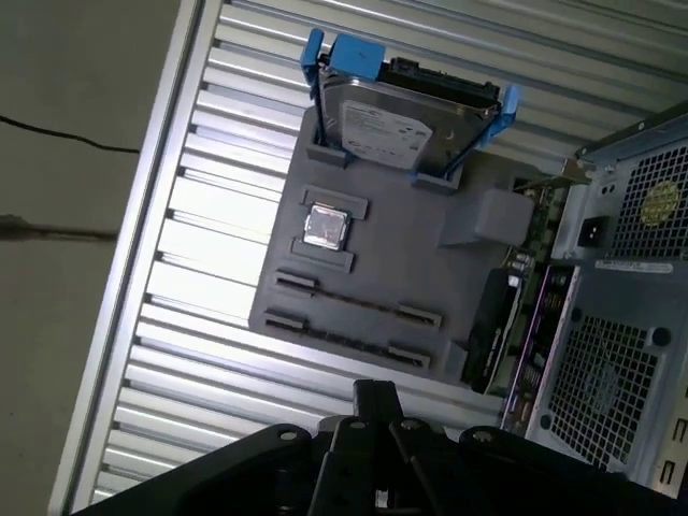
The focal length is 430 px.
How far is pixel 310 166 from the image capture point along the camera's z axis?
0.368 metres

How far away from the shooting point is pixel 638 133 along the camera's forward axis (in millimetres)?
293

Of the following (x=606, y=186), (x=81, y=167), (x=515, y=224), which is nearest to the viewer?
(x=515, y=224)

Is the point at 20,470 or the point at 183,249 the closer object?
the point at 183,249

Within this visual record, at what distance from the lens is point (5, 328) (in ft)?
3.947

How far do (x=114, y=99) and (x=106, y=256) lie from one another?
44.8 centimetres

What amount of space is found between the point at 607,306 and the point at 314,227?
0.222 meters

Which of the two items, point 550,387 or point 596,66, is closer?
point 550,387

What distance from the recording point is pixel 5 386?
3.973 ft

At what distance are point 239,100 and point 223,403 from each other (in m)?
0.272

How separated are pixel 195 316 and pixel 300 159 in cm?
16.8

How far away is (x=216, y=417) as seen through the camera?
1.253 ft

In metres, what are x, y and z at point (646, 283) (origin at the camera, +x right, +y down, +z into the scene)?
(0.177, 0.012, 0.247)

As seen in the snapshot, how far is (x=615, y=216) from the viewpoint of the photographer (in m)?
0.318

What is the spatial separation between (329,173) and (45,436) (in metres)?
1.325

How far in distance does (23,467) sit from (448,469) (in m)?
1.578

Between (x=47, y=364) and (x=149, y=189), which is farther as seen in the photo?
(x=47, y=364)

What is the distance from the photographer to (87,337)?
1.198 m

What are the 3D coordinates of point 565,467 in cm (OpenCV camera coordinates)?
(5.3, 4.9, 10.0)

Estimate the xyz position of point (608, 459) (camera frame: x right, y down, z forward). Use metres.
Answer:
(0.150, 0.111, 0.238)

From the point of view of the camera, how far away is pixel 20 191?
3.901 feet

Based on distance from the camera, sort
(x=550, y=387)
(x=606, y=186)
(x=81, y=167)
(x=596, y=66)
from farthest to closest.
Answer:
(x=81, y=167) > (x=596, y=66) > (x=606, y=186) > (x=550, y=387)

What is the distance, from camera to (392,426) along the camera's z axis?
0.120m
